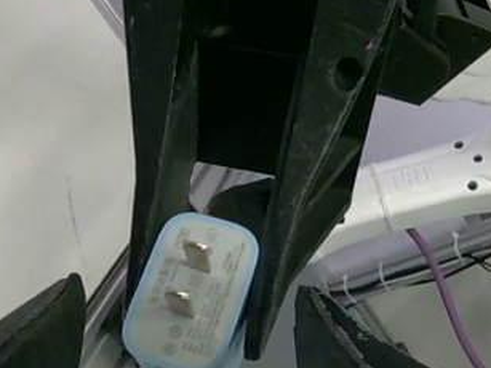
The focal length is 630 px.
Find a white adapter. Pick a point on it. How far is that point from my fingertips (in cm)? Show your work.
Where the fingertips would meet: pixel (188, 296), depth ~ 14.9 cm
White adapter: pixel (181, 325), depth ~ 15.7 cm
Forward = object depth - fingertip depth = 15.7 - 14.9 = 0.8 cm
Right of the fingertips ~ -0.2 cm
Down from the fingertips ~ 0.8 cm
Total distance = sqrt(forward**2 + right**2 + down**2) = sqrt(0.8**2 + (-0.2)**2 + 0.8**2) = 1.1 cm
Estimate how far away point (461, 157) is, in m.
0.472
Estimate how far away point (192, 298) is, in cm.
15.9
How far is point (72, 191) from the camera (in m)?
0.564
